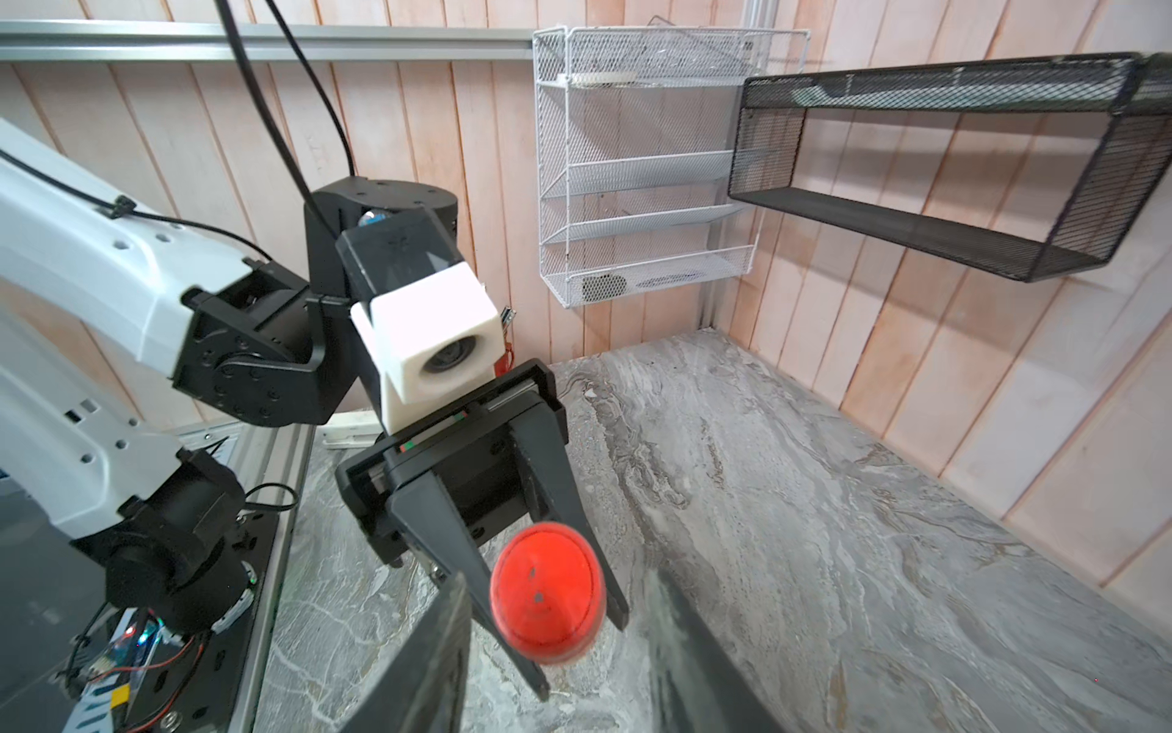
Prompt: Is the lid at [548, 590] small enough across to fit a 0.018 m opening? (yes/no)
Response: no

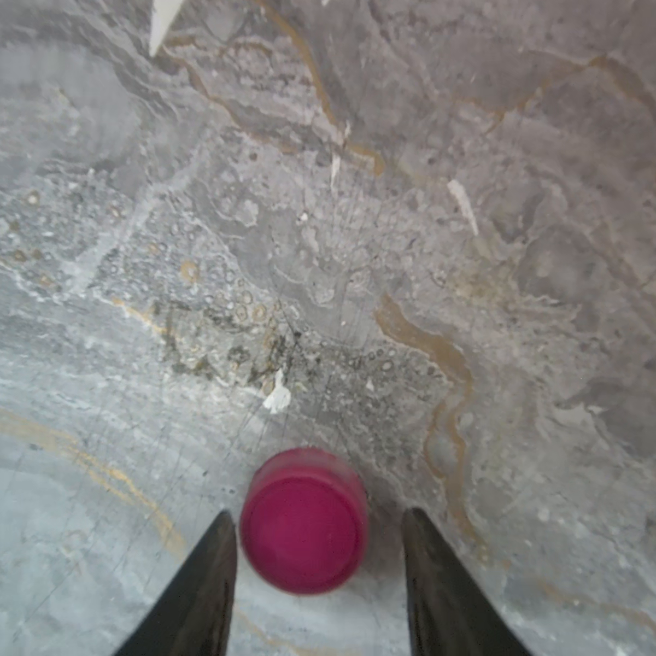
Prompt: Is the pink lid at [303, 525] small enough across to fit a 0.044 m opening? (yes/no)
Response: yes

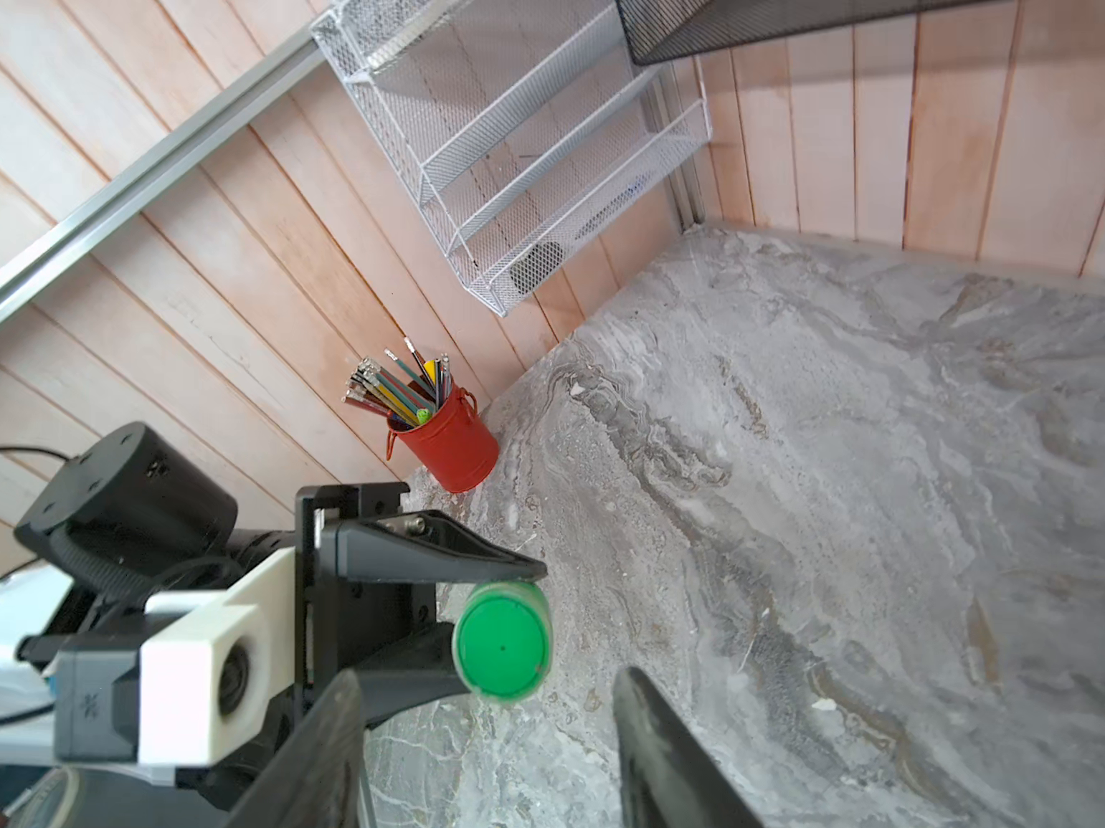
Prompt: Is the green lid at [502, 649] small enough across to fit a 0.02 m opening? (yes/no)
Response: no

